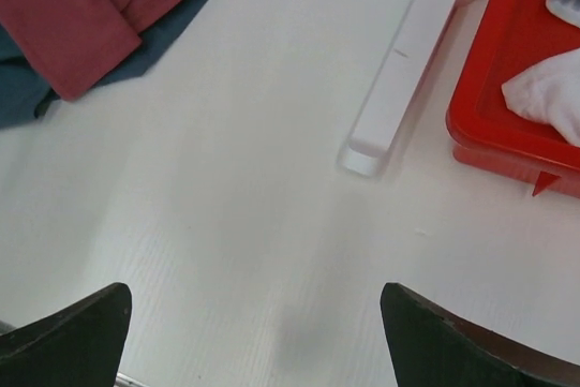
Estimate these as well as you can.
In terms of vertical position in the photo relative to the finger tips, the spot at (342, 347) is further down.
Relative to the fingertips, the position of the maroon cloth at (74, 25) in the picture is higher.
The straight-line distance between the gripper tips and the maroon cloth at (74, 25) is 31.6 cm.
